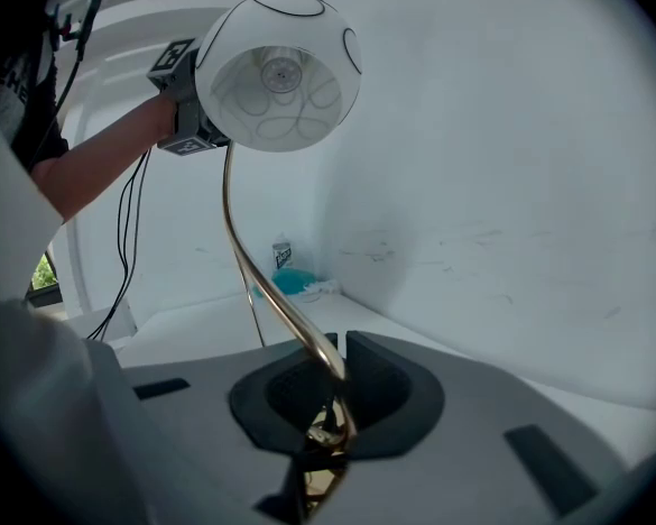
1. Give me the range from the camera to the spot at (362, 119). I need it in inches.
11.3 in.
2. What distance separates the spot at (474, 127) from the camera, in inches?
5.1 in.
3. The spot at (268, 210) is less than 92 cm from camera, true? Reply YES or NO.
YES.
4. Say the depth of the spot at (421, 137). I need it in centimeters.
19.9 cm.
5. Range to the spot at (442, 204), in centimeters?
20.4 cm.
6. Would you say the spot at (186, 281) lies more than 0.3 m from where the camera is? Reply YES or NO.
YES.
